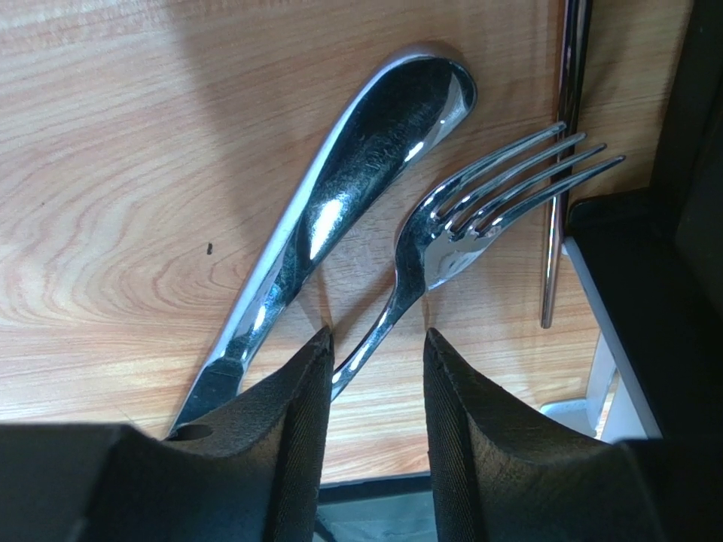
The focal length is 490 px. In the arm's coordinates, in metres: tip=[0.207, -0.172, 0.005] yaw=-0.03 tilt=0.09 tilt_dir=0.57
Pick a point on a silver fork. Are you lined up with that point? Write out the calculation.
Silver fork: pixel (444, 238)
Spot straight below the gripper: (377, 337)
Offset right in the image ~ 0.016 m
Offset up in the image ~ 0.044 m
Image right, in the arm's axes = (cos(yaw), sin(yaw)) = (cos(-0.03), sin(-0.03)) = (1.000, -0.030)
Image up, in the arm's axes = (-sin(yaw), cos(yaw)) = (0.030, 1.000)
Move = offset right * image right + offset up * image up = 0.016 * (1.000, -0.030) + 0.044 * (0.030, 1.000) = (0.017, 0.044) m
Goal = tip + move = (0.207, -0.172) + (0.017, 0.044) = (0.224, -0.128) m
Length of the move = sqrt(0.017**2 + 0.044**2) = 0.047 m
Lined up (within 0.02 m)? 0.047 >= 0.02, so no
